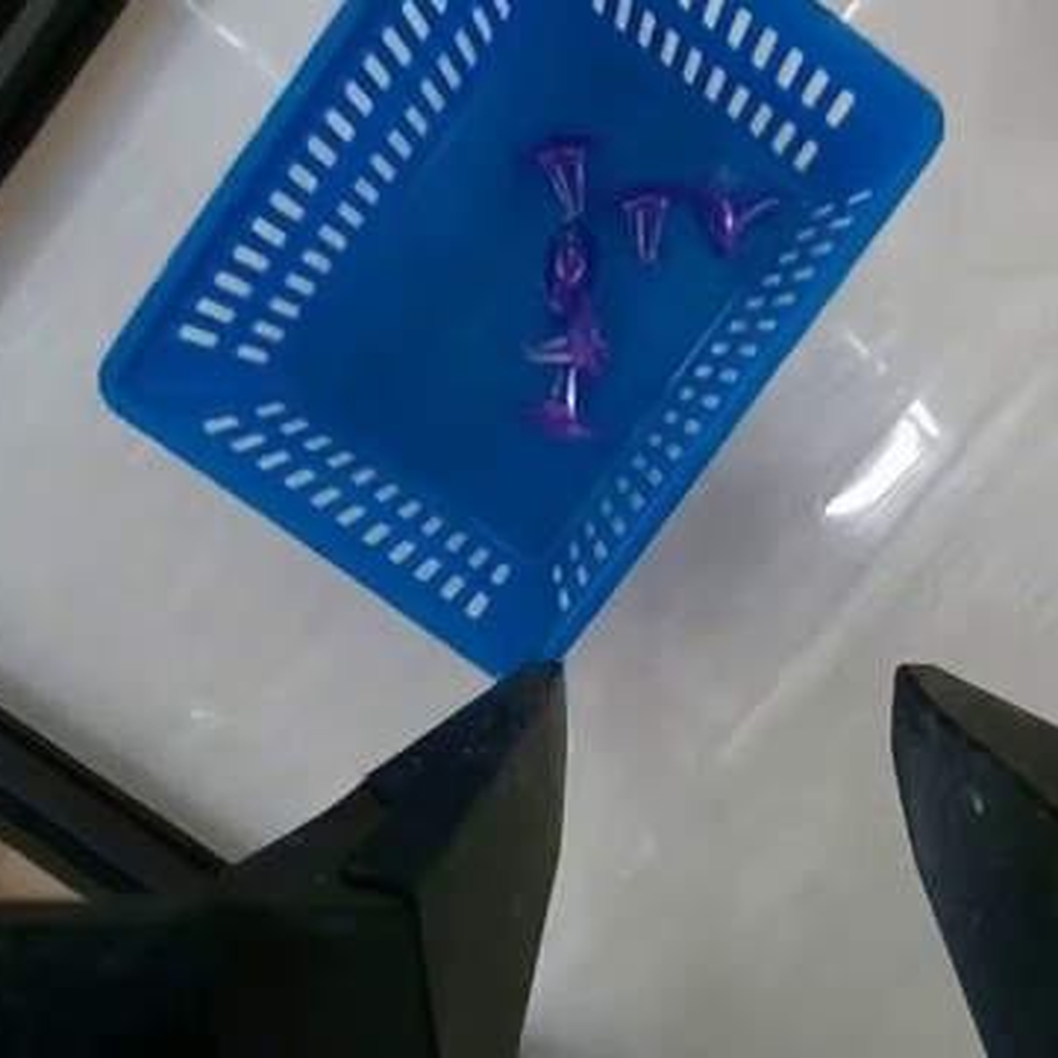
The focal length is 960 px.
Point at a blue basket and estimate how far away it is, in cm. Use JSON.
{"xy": [321, 371], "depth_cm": 24.5}
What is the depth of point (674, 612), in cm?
26.3
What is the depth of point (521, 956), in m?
0.09
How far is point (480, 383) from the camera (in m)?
0.25
